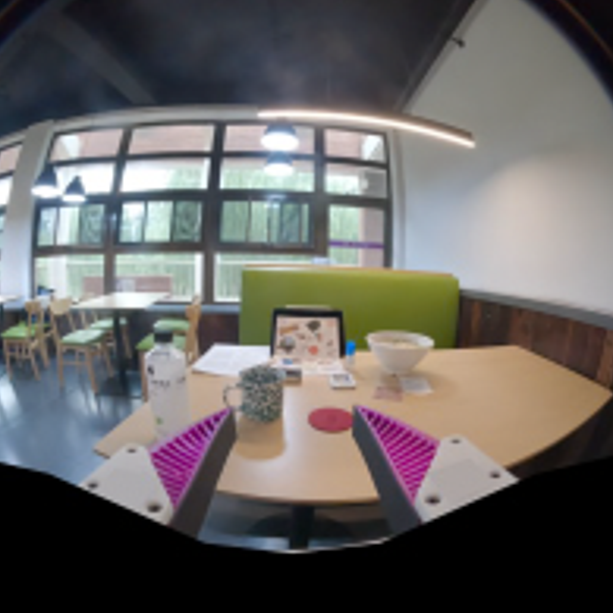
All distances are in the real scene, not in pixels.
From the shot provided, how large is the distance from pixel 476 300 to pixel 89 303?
2.85 m

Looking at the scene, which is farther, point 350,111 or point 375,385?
point 350,111

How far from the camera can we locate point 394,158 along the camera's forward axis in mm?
3187

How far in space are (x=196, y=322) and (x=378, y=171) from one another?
3.08 m

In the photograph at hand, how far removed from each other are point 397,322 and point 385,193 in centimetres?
262.6

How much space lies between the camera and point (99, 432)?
139.7cm

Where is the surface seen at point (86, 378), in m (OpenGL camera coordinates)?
(-2.280, -0.769, -2.088)

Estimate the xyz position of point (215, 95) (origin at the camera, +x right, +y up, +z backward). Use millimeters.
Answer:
(-1132, 2704, -2584)

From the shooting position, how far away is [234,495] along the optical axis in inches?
11.49

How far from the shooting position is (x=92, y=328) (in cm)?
212.3

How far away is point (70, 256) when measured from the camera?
2660 mm

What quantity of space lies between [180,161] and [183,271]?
4.849ft

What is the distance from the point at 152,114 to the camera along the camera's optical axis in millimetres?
2448

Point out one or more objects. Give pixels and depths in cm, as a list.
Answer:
- white bowl (400, 353): 68.6 cm
- light wooden table (476, 394): 58.6 cm
- green bench (350, 300): 153.8 cm
- round red coaster (331, 419): 50.8 cm
- pale jug-like vessel (165, 366): 36.1 cm
- grey patterned mug (259, 397): 47.5 cm

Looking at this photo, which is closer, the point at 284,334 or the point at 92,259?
the point at 284,334

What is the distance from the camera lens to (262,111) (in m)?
1.09

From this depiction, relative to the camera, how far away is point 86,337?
1.79 m

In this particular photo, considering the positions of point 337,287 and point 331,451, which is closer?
point 331,451
